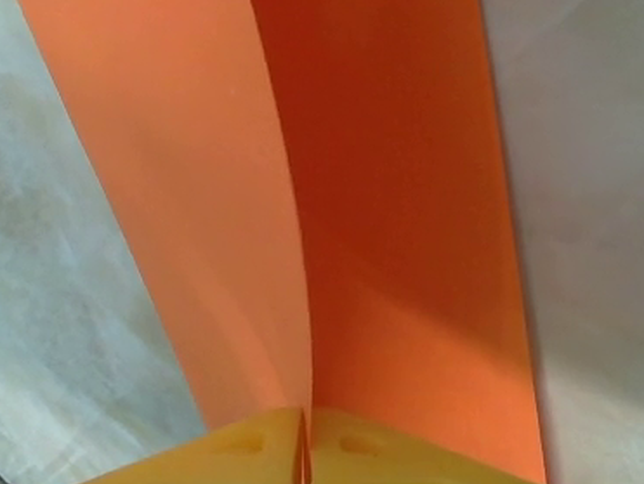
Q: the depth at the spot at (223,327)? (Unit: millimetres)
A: approx. 153 millimetres
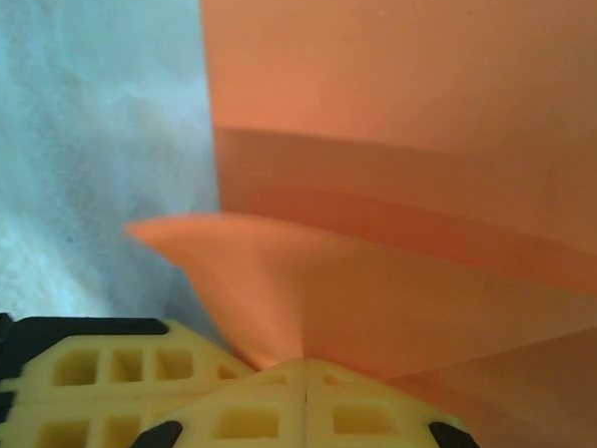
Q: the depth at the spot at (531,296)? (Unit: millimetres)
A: approx. 62 millimetres
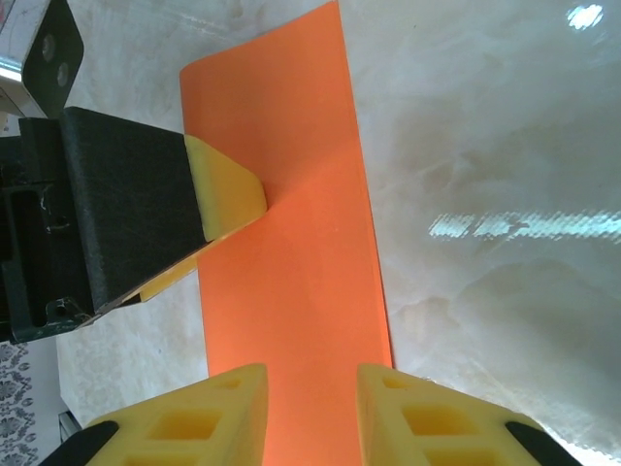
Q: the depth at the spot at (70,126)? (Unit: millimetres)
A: approx. 96 millimetres
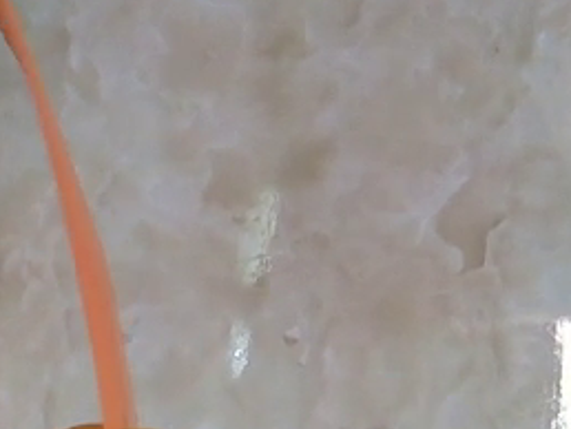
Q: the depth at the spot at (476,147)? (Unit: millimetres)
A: approx. 448 millimetres
